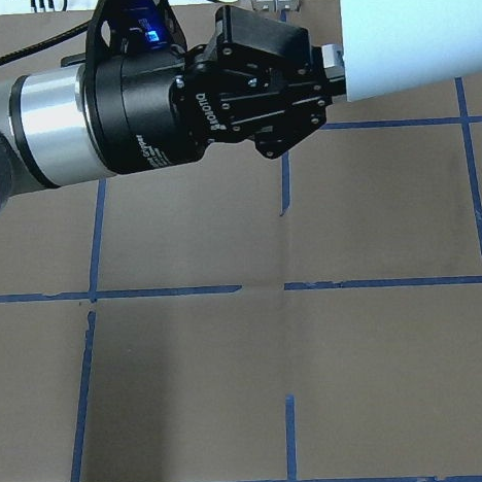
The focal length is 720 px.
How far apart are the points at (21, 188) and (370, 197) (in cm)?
54.5
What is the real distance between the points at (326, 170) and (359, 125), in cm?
8.7
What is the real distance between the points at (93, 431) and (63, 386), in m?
0.07
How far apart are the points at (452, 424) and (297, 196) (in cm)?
35.0
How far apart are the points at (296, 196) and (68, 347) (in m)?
0.34
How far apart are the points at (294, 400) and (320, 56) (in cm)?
46.8
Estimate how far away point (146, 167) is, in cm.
47.2
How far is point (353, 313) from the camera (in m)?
0.86
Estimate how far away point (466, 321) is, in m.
0.85
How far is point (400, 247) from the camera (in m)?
0.90
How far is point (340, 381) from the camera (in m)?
0.83
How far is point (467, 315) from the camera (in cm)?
85.9
